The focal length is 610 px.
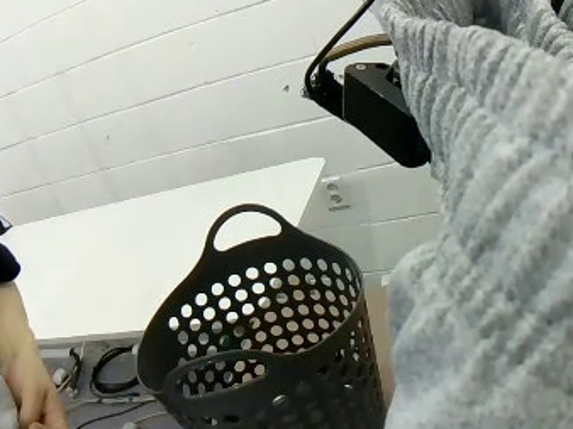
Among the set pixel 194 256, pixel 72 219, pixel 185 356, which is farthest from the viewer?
pixel 72 219

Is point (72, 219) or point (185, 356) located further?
point (72, 219)

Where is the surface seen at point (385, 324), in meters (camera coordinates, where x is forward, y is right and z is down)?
(0.819, 0.133, 0.151)

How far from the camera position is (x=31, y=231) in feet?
5.471

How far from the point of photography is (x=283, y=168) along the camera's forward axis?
143.8cm

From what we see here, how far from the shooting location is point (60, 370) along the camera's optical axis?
2663 mm

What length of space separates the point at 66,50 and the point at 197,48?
1.618 feet

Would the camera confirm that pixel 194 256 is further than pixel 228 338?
Yes

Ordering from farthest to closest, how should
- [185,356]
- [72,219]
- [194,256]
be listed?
1. [72,219]
2. [194,256]
3. [185,356]

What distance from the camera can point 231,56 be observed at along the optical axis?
71.89 inches

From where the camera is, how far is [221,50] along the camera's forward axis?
182.4cm

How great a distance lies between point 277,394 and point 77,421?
2127 millimetres

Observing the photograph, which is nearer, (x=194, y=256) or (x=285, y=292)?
(x=285, y=292)

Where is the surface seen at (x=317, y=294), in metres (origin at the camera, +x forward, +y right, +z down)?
(0.670, 0.034, 0.087)

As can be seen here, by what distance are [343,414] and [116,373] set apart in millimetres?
2166

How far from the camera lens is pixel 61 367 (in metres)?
2.700

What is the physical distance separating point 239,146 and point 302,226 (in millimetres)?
796

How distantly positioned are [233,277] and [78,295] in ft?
2.130

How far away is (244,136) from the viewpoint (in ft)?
6.357

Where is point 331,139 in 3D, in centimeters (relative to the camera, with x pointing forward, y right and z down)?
(185.8, 13.5, -22.7)

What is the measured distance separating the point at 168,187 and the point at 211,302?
1.485 metres

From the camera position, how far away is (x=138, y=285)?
1.164 meters

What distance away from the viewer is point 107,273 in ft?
4.139
